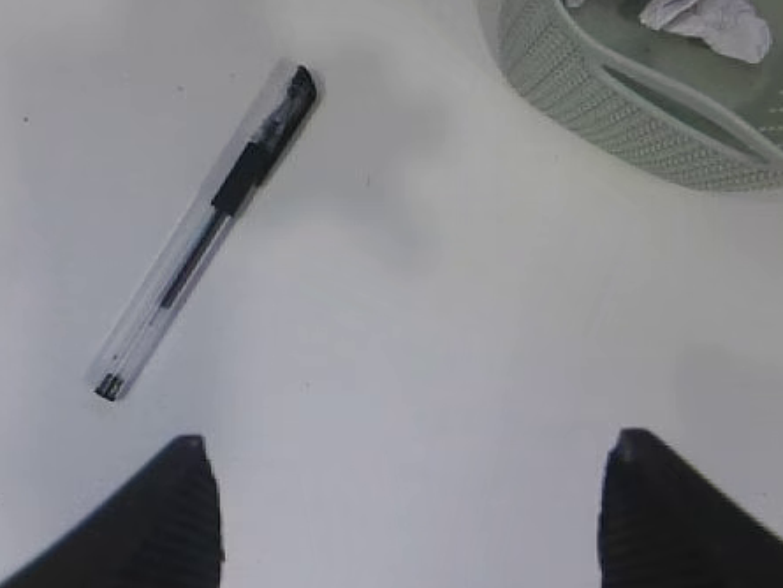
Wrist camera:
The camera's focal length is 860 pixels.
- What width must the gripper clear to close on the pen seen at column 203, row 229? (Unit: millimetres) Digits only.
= 18
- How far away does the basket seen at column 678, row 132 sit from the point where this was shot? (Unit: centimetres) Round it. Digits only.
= 31
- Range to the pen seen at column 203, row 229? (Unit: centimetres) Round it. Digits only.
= 34
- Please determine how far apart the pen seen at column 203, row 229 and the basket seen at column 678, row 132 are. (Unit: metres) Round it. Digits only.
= 0.18
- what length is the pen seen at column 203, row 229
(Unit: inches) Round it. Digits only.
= 6
